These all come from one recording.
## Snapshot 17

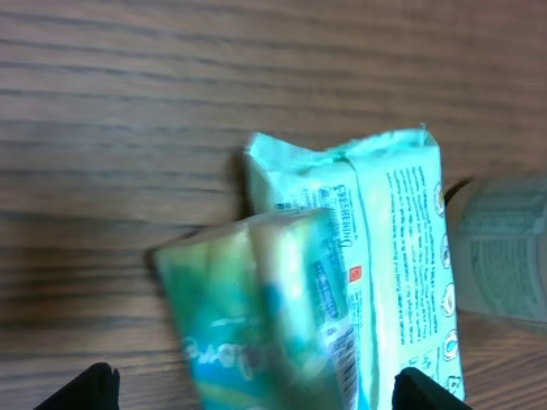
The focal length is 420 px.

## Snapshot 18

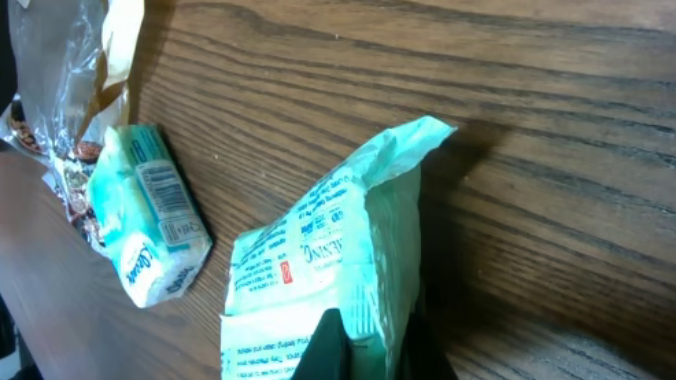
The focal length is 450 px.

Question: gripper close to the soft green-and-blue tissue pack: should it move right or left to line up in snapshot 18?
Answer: left

